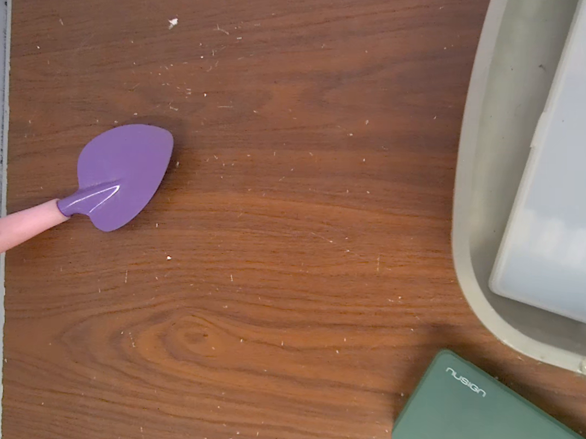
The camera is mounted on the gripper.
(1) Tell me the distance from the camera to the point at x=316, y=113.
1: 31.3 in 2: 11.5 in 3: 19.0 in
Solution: 2
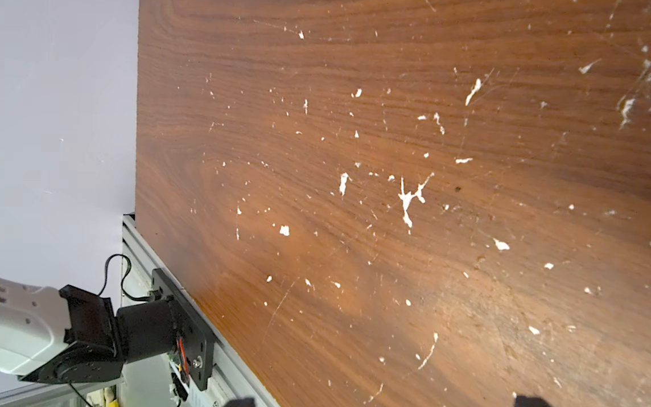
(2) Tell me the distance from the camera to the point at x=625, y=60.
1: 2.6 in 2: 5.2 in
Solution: 2
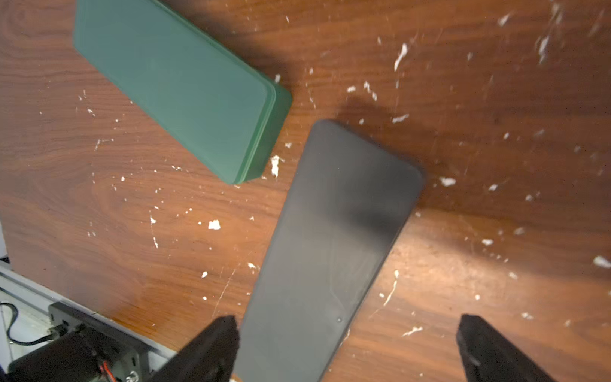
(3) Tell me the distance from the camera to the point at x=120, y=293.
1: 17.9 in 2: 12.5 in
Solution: 2
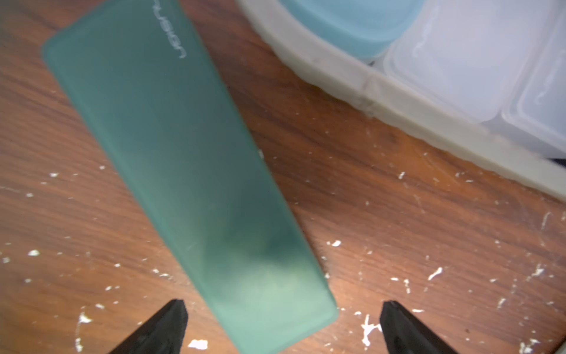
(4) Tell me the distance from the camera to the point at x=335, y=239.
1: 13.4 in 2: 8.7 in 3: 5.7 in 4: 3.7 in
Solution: 3
